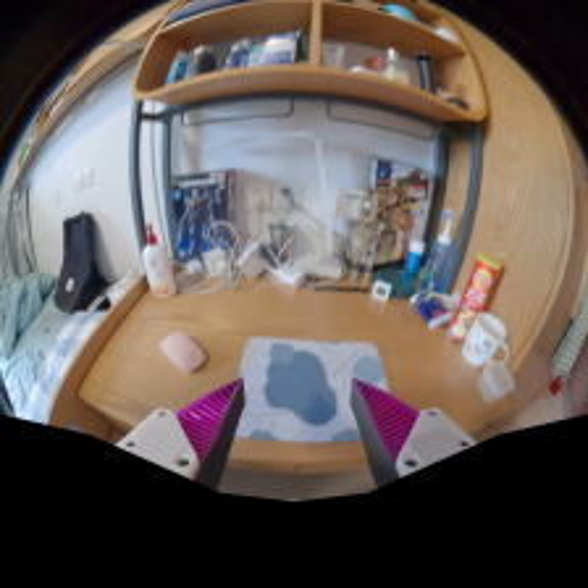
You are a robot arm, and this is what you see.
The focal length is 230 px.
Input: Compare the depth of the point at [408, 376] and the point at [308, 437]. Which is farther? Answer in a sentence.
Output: The point at [408, 376] is the more distant one.
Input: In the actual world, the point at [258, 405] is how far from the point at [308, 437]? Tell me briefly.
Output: About 7.3 centimetres.
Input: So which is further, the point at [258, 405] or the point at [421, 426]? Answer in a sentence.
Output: I'd go with the point at [258, 405].
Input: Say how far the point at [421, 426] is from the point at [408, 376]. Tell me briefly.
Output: About 24.5 centimetres.
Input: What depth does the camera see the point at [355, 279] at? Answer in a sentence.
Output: I'd estimate 52.5 centimetres.
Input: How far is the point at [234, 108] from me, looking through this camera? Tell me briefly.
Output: 44.2 centimetres from the camera.
